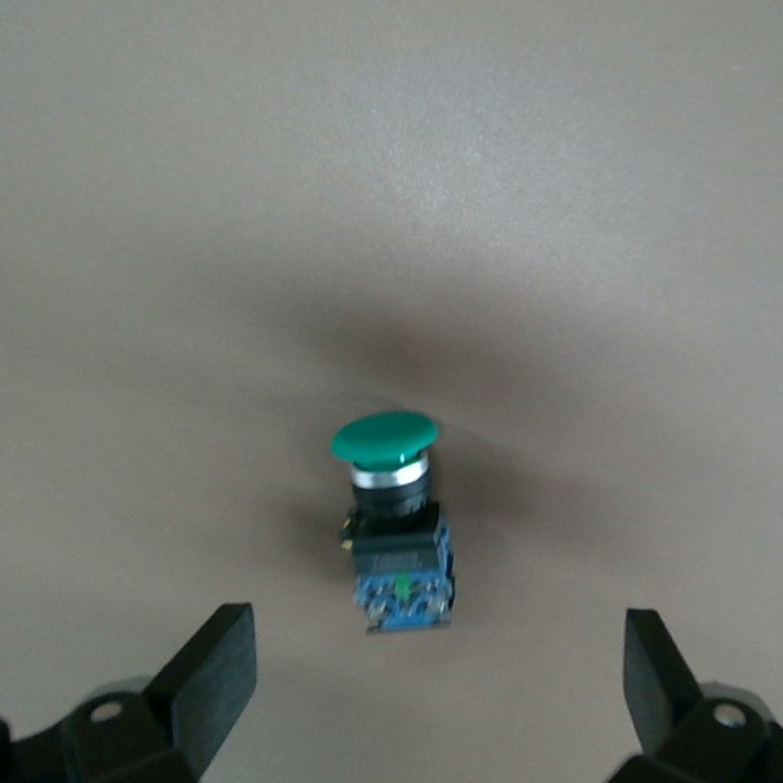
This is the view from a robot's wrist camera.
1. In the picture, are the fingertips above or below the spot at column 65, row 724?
above
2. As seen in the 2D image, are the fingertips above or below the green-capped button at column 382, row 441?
below
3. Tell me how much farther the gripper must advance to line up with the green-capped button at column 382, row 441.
approximately 6.4 cm
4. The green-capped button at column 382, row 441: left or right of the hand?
left
